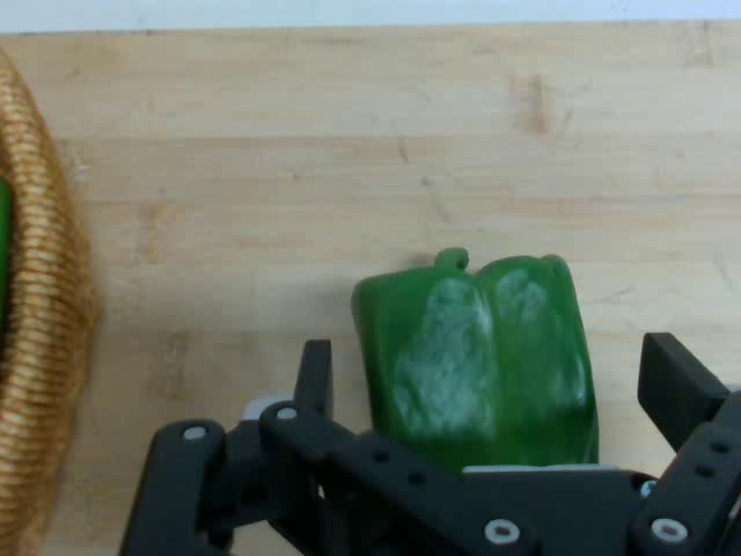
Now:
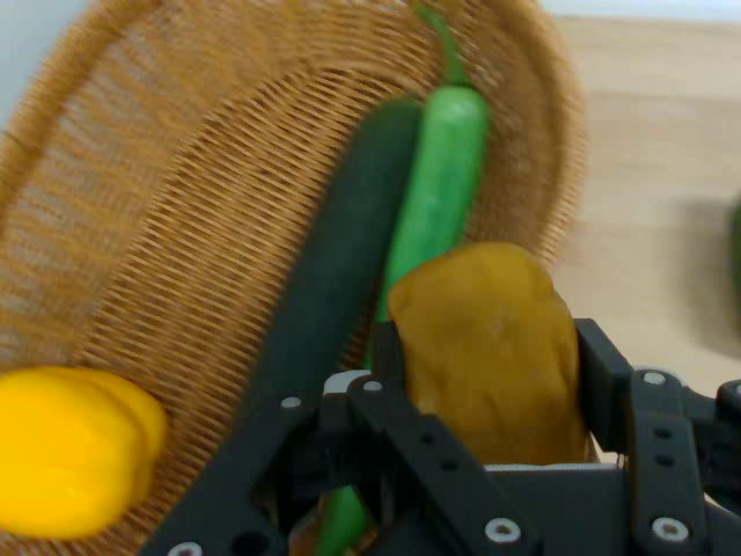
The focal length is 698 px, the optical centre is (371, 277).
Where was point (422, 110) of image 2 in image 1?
out of view
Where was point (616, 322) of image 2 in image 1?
hidden
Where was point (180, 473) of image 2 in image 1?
out of view
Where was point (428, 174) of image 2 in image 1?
out of view
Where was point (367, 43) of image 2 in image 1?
out of view
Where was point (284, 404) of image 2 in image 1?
on the gripper
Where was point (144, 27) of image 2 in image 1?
out of view
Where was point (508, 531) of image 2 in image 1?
on the gripper
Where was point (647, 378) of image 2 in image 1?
moved
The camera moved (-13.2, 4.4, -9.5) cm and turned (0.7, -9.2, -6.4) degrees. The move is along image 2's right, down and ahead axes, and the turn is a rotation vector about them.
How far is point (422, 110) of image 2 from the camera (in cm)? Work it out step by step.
Same point in image 1: out of view, so can't triangulate
Depth by eye ≈ 34.3 cm
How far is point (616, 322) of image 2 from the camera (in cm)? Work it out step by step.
Same point in image 1: hidden, so can't triangulate
Depth by eye ≈ 33.3 cm
